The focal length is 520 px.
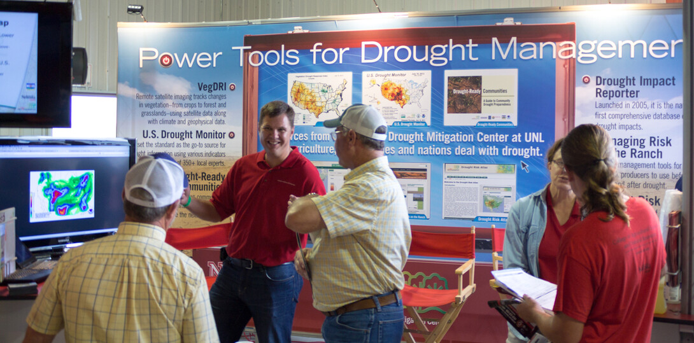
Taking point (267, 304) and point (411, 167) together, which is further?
point (411, 167)

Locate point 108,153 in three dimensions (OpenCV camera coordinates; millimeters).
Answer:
(-1285, -96, 2793)

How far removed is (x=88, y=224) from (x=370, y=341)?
1.69 metres

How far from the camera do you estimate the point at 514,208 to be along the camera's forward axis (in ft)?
8.71

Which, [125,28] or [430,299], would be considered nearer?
[430,299]

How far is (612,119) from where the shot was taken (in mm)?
3852

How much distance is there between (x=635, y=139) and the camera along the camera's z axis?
3.82 meters

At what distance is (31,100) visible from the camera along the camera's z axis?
267 cm

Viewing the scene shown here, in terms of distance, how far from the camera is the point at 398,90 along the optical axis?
4.20 m

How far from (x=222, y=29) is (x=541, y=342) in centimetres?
356

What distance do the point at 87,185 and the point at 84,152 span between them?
0.18m

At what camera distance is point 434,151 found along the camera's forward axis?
4.13 metres

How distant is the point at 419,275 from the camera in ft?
13.7

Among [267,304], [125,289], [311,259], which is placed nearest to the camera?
[125,289]

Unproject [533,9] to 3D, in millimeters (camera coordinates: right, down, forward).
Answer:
(1431, -1243, 3982)

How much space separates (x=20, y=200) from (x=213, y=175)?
6.80 ft

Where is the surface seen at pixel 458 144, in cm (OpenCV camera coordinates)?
(88, -21, 409)

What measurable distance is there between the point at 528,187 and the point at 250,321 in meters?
2.57

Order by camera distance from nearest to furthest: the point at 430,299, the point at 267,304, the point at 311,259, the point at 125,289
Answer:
1. the point at 125,289
2. the point at 311,259
3. the point at 267,304
4. the point at 430,299

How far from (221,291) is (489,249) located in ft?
7.24

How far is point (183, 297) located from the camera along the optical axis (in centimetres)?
150

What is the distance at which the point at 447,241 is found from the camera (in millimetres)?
3898

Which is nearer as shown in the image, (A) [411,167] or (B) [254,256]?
(B) [254,256]
